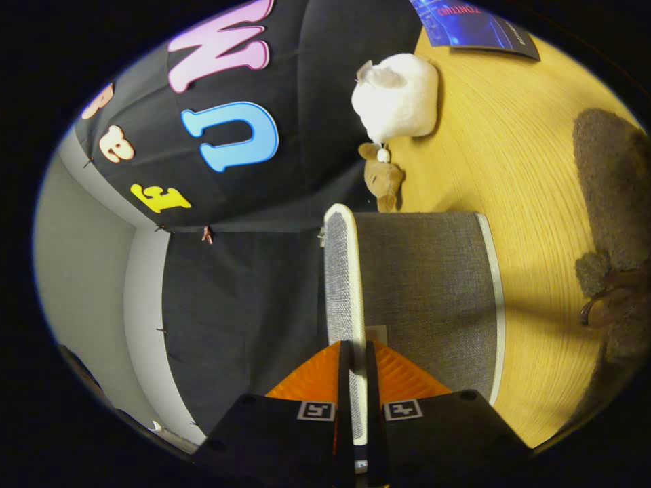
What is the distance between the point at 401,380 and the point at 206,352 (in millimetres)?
1294

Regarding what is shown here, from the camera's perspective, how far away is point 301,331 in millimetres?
985

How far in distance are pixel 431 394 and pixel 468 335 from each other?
0.421 ft

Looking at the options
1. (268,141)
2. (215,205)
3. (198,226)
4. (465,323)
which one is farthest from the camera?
(198,226)

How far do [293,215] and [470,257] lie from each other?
1.054m

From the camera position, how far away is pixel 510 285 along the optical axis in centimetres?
16.1

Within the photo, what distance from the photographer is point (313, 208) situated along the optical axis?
1.124m

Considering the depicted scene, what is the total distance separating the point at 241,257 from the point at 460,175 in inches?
46.02

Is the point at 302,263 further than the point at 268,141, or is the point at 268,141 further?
the point at 302,263

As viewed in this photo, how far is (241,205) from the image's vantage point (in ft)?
3.618

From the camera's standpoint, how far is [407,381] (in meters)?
0.079

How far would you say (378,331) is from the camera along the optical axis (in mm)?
158

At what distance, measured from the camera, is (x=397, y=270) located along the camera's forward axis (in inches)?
6.91

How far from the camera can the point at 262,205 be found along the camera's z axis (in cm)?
110.7

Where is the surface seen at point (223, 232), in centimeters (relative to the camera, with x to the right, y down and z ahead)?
(-63.8, -8.8, 128.4)

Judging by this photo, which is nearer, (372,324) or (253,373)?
(372,324)

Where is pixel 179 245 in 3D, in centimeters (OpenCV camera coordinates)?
(-101.7, 0.0, 129.8)
